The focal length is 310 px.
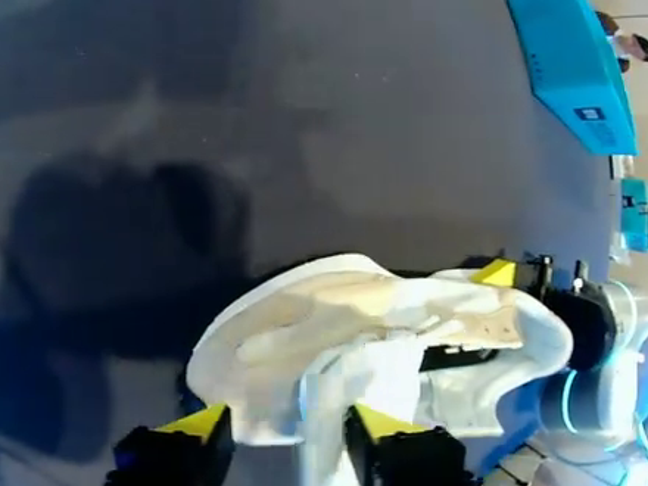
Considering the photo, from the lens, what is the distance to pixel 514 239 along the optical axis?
12.92 inches

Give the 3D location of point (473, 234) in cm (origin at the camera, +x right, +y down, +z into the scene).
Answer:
(14.9, -1.2, 28.6)

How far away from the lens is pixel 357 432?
0.097 metres

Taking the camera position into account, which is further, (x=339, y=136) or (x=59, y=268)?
(x=339, y=136)

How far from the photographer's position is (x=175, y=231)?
16.7 cm

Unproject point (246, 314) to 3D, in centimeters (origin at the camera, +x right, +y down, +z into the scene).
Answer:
(-3.7, 3.4, 14.5)

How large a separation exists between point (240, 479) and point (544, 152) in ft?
1.796

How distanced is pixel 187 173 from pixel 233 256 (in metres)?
0.059

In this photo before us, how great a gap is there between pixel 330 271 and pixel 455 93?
0.227m

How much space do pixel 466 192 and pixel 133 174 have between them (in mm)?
274

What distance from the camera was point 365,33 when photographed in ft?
0.711

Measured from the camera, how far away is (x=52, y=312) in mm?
132

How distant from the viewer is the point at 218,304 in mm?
182

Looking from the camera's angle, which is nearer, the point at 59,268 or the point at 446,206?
the point at 59,268

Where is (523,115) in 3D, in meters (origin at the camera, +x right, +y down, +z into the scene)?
(0.273, -0.182, 0.335)

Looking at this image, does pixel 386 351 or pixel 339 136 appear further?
pixel 339 136

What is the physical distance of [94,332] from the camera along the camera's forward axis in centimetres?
14.6

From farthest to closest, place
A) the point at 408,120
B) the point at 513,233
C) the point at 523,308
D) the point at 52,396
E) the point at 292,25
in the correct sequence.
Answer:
the point at 513,233, the point at 408,120, the point at 523,308, the point at 292,25, the point at 52,396

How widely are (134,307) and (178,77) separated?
0.145 m

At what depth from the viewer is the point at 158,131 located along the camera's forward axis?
0.158 meters

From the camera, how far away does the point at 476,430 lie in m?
0.149

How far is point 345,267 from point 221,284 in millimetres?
79

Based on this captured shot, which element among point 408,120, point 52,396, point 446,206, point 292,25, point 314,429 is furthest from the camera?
point 446,206
